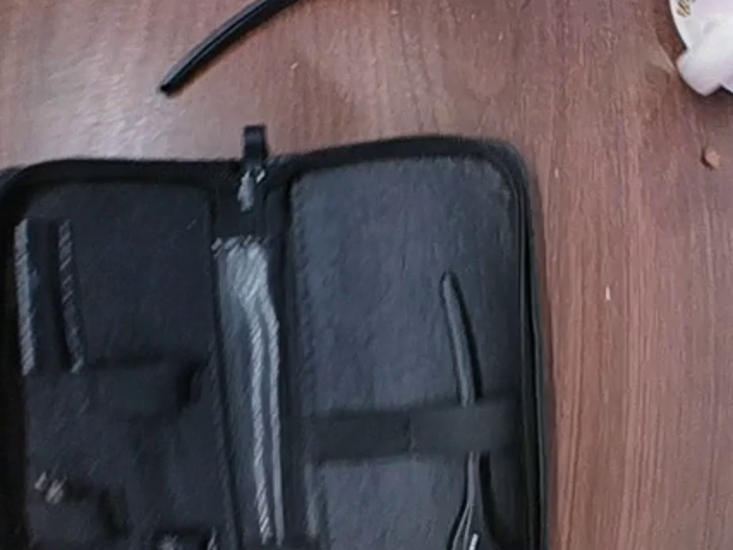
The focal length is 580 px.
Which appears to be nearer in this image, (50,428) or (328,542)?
(50,428)

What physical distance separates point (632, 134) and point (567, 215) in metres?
0.053

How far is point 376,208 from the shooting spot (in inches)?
8.58

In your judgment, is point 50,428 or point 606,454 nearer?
point 50,428

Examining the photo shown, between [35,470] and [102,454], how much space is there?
0.026 metres

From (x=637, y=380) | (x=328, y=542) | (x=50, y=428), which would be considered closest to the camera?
(x=50, y=428)

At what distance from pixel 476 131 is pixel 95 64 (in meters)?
0.169

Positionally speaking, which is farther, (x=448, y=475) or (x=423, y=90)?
(x=423, y=90)

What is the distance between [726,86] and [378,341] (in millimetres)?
208

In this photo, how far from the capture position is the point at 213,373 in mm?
207

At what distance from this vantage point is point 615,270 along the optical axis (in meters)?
0.232

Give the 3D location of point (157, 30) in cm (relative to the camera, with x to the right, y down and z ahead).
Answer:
(-9.2, -10.9, 23.1)

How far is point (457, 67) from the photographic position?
9.31 inches

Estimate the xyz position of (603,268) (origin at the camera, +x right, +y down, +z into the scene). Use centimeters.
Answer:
(10.0, -0.3, 23.2)

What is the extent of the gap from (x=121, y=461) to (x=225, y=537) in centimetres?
4.9

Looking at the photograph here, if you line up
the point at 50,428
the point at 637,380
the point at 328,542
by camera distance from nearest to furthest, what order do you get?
the point at 50,428
the point at 328,542
the point at 637,380

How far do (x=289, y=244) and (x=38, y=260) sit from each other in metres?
0.094

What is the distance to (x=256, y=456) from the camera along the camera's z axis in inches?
8.14

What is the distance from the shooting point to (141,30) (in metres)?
0.231

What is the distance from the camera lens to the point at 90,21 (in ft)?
0.755

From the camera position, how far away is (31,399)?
18.1 centimetres

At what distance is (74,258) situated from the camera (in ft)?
0.637

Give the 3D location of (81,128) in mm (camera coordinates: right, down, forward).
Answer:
(-122, -64, 225)
